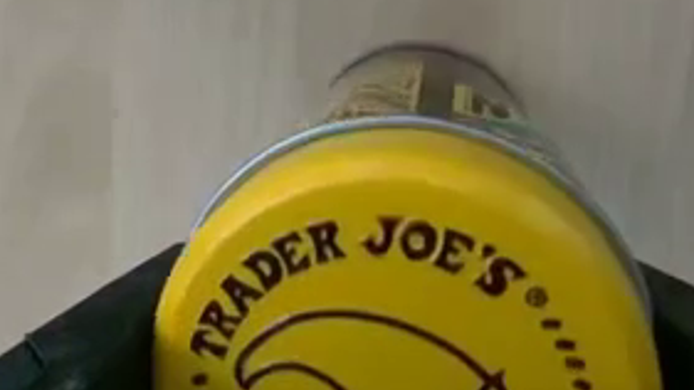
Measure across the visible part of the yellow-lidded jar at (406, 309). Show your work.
Actual size ≈ 4.4 cm
Endpoints: (158, 313), (642, 306)
Size in the image = √((642 - 158)² + (313 - 306)²) = 484 px
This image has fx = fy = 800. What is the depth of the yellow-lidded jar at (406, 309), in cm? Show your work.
Depth = focal length × actual size / size in the image = 800 × 4.4 / 484 = 7.3 cm
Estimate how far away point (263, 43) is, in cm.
17.2
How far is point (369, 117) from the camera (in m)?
0.077
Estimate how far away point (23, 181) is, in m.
0.187
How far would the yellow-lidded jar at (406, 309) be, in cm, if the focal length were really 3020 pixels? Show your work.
Depth = focal length × actual size / size in the image = 3020 × 4.4 / 484 = 27.5 cm
